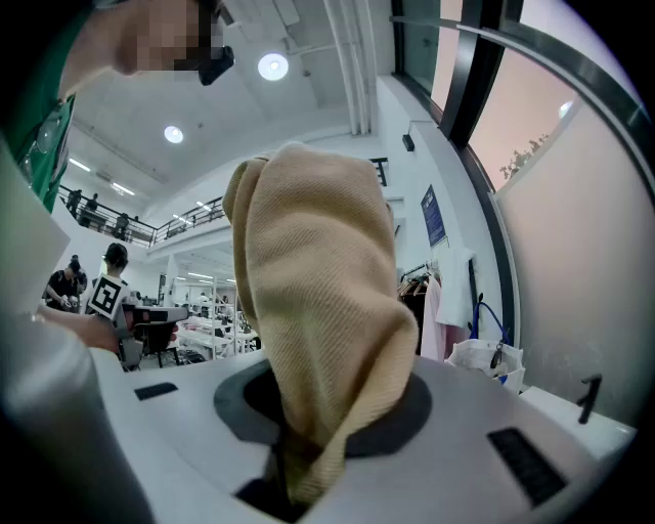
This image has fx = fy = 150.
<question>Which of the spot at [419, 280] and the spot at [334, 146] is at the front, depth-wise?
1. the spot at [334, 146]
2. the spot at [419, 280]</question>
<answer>2</answer>
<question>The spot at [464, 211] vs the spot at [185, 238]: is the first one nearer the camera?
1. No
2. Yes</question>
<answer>2</answer>
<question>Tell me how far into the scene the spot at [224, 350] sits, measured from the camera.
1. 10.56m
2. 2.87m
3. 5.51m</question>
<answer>2</answer>
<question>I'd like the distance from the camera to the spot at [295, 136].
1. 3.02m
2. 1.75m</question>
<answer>1</answer>
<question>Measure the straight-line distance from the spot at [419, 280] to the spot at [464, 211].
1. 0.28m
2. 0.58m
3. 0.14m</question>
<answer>2</answer>
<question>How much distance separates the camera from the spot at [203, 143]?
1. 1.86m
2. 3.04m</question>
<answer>2</answer>
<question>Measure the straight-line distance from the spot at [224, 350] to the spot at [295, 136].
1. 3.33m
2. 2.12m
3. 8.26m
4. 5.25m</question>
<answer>4</answer>
